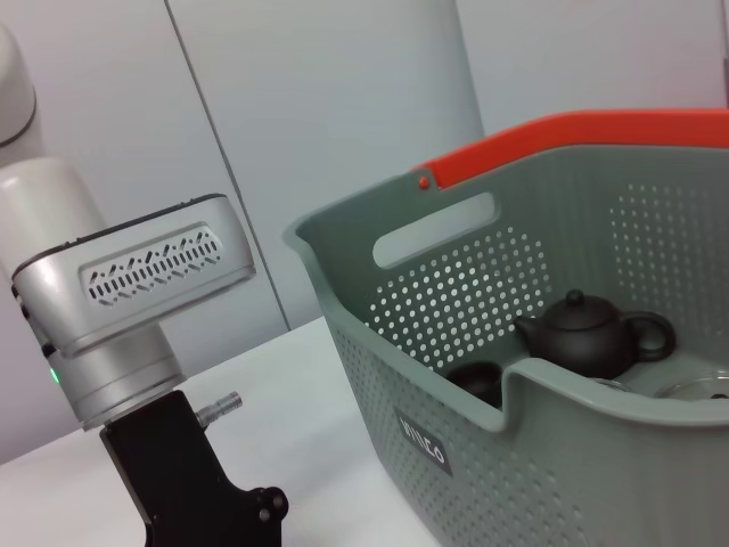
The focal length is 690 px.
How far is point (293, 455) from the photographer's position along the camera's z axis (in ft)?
1.856

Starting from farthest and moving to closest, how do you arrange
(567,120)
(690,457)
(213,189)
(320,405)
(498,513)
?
(213,189), (320,405), (567,120), (498,513), (690,457)

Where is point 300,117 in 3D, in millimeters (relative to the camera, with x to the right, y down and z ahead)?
(-79, -177, 765)

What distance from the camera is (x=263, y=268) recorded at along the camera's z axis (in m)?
0.793

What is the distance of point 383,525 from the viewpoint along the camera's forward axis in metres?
0.458

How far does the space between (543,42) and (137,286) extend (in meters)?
0.501

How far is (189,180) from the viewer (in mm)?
735

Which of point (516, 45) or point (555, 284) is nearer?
point (555, 284)

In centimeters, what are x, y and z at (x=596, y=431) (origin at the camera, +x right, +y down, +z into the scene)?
(6.9, 4.7, 21.2)

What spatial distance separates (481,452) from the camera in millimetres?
293

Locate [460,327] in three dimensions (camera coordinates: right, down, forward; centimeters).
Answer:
(7.2, 4.0, 55.6)

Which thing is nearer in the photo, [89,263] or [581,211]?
[89,263]

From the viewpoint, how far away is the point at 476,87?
31.81 inches

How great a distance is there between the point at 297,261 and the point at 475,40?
320mm

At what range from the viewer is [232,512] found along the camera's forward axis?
14.24 inches

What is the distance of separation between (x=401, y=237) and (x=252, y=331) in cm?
21.3

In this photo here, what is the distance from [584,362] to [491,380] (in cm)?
7.2

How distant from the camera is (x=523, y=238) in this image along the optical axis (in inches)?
22.02

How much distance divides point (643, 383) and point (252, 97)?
0.481m

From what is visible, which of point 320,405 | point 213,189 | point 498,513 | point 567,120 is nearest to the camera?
point 498,513

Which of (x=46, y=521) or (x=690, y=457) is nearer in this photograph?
(x=690, y=457)

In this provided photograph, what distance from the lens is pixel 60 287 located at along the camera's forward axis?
1.060 ft

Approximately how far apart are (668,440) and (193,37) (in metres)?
0.639
